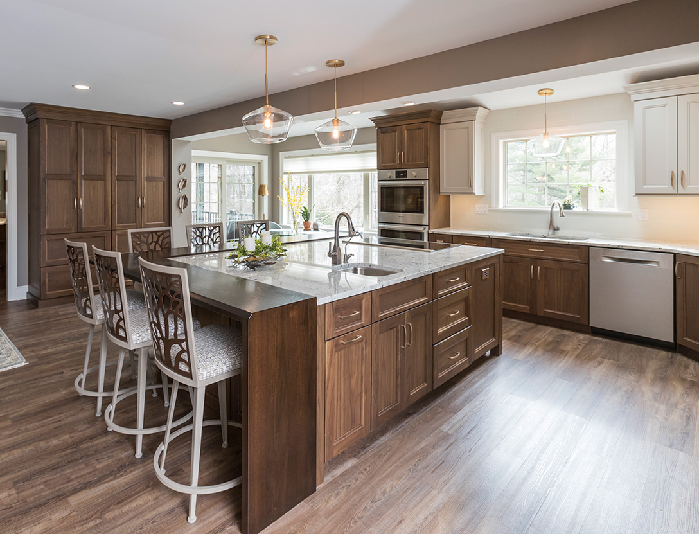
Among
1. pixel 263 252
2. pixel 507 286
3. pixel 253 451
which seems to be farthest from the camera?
pixel 507 286

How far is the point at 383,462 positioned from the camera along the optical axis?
85.8 inches

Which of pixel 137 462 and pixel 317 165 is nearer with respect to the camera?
pixel 137 462

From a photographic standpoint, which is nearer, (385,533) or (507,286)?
(385,533)

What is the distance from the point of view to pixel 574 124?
15.6 feet

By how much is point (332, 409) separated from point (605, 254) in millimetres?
3280

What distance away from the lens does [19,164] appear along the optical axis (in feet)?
17.6

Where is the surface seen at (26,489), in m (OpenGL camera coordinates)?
(-1.45, -1.00, -1.96)

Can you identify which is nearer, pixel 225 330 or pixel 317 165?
pixel 225 330

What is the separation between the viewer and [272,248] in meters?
2.81

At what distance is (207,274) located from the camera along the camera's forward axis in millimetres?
2471

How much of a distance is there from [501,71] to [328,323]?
84.2 inches

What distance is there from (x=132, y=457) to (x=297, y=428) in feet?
3.22

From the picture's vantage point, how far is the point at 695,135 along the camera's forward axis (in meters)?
3.61

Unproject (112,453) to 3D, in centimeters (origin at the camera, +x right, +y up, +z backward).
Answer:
(-122, -96, -225)

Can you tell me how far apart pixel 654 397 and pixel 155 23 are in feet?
13.1

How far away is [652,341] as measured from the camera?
3.92m

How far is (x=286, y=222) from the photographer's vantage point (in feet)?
28.1

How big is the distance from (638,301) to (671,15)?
2.43 meters

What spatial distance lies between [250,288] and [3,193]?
8821mm

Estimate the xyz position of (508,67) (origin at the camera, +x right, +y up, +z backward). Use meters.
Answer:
(1.05, 1.32, -2.89)

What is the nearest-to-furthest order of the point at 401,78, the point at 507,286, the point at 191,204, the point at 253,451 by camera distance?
the point at 253,451, the point at 401,78, the point at 507,286, the point at 191,204

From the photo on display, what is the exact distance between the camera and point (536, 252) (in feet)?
14.9
